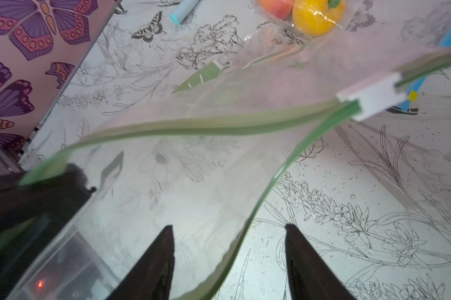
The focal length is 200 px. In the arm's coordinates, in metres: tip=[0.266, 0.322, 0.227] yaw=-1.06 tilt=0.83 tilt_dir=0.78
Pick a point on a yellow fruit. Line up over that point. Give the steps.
Yellow fruit: at (314, 18)
Where the gripper would land: (270, 211)
Gap right in the image ≈ 0.084 m
Gap up in the image ≈ 0.253 m
Image right, in the arm's axes = (cos(yaw), sin(yaw)) = (cos(-1.06), sin(-1.06)) = (0.489, -0.872)
Image up, in the arm's axes = (-sin(yaw), cos(yaw)) = (0.872, 0.489)
Move = gap right × image right + gap up × image up = 0.084 × (0.489, -0.872) + 0.253 × (0.872, 0.489) = (0.262, 0.050) m
Target = tip + move = (0.266, 0.322) + (0.262, 0.050) = (0.528, 0.372) m
Length of the move = √(0.262² + 0.050²) = 0.267 m
Already lined up (within 0.02 m)? 0.267 ≥ 0.02, so no
